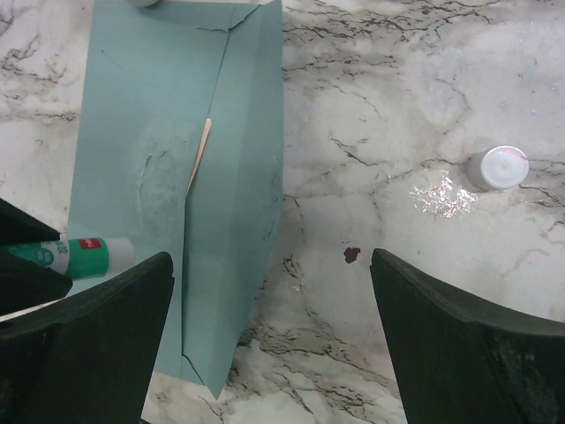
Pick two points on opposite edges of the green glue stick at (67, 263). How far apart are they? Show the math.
True size: about 1.6 cm
Endpoints: (66, 241), (69, 277)
Size in the image = sqrt((69 - 66)^2 + (277 - 241)^2) = 36 px
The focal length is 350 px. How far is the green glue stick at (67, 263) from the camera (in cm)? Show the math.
Distance = focal length * true size / size in the image = 350 * 1.6 / 36 = 15.6 cm
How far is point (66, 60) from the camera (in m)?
0.221
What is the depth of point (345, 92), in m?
0.183
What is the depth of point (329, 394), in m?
0.190
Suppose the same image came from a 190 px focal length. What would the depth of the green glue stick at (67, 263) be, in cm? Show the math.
Distance = focal length * true size / size in the image = 190 * 1.6 / 36 = 8.4 cm
